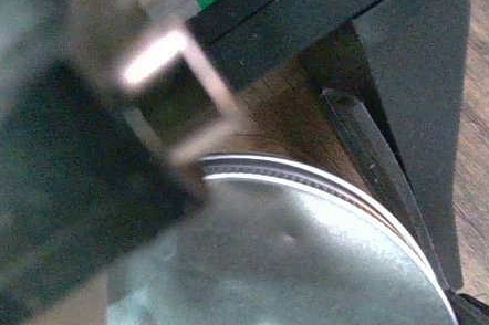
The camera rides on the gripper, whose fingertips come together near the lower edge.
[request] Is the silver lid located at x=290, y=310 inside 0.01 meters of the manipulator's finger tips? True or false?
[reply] false
